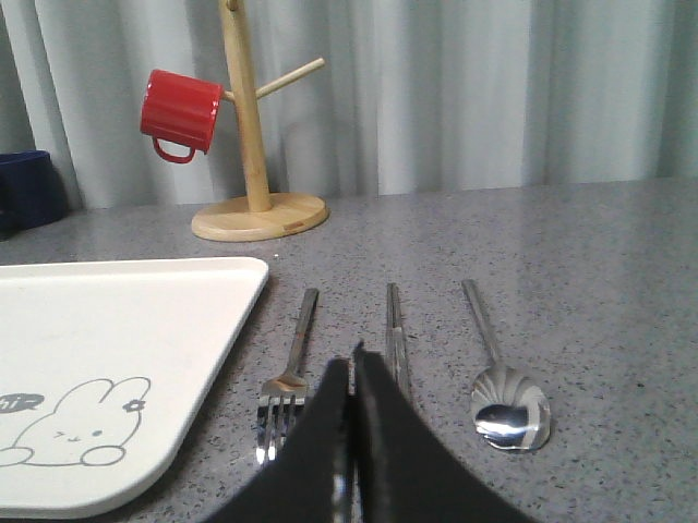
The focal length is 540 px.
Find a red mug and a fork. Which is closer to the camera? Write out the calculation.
Red mug: pixel (180, 104), depth: about 50.8 cm
Fork: pixel (285, 392), depth: about 26.4 cm
Comparison: 26.4 < 50.8
Answer: fork
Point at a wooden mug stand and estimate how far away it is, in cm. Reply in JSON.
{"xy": [263, 215], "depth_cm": 57.9}
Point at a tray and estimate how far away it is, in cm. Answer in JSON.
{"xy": [115, 345], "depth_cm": 35.4}
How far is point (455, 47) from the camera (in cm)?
61.6
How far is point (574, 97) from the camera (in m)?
0.63
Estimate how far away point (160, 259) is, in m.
0.50
